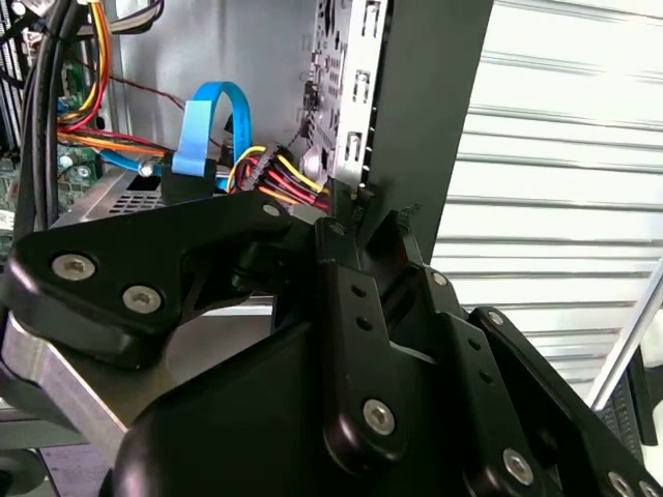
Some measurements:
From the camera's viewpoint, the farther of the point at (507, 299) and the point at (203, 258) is the point at (507, 299).
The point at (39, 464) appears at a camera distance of 42cm.
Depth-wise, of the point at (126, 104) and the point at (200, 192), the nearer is the point at (200, 192).
